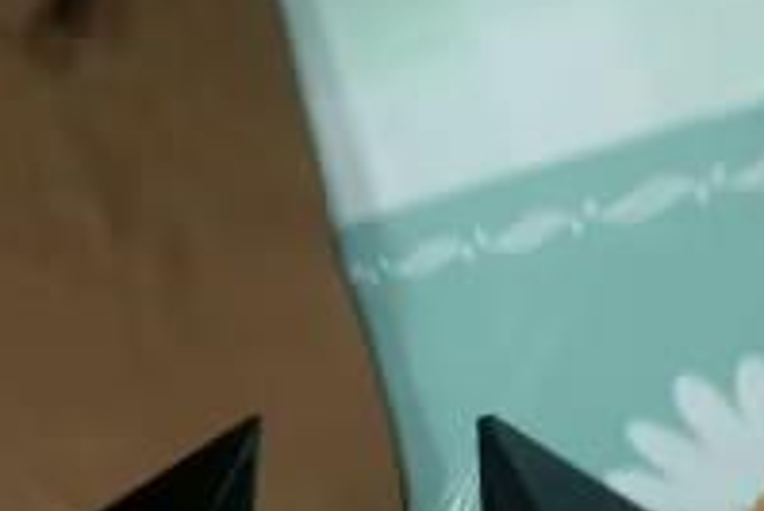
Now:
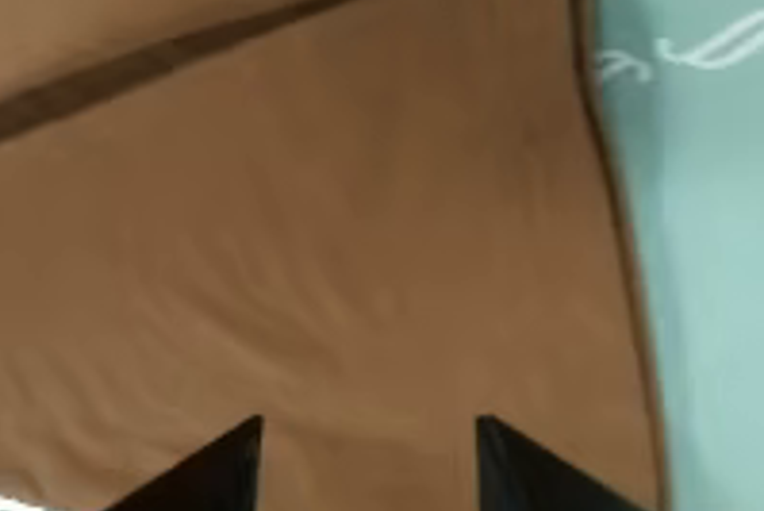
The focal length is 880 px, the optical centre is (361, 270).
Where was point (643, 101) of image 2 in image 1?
[388, 301]
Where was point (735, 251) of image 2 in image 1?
[464, 388]
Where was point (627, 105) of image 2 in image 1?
[379, 304]
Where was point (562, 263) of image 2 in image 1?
[361, 407]
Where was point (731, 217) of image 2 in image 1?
[456, 368]
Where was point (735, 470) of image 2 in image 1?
out of view
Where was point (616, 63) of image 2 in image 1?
[366, 279]
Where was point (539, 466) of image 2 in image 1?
on the gripper
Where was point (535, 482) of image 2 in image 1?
on the gripper
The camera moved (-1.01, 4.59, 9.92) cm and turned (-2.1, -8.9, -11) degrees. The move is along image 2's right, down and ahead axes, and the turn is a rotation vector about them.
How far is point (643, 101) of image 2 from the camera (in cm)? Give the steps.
Same point in image 1: (388, 301)
Lens distortion: small
With the camera's turn undone = (388, 301) rotated by (2.1, 8.9, 11) degrees = (522, 287)
Parallax in y = 287 - 101 = 186 px
Pixels from centre = 287 - 270 = 17 px
Depth = (focal length · move down - pixels from centre · move ahead) / parallax = (880 · 4.59 - 17 · 9.92) / 186 = (4039.2 - 168.64) / 186 = 3870.56 / 186 = 20.8 cm
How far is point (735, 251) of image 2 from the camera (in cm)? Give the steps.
Same point in image 1: (464, 388)
Lens distortion: small
With the camera's turn undone = (464, 388) rotated by (2.1, 8.9, 11) degrees = (582, 390)
Parallax in x = 582 - 735 = -153 px
Pixels from centre = 582 - 361 = 221 px
Depth = (focal length · move right - pixels from centre · move ahead) / parallax = (880 · (-1.01) - 221 · 9.92) / (-153) = (-888.8 - 2192.32) / (-153) = -3081.12 / (-153) = 20.1 cm
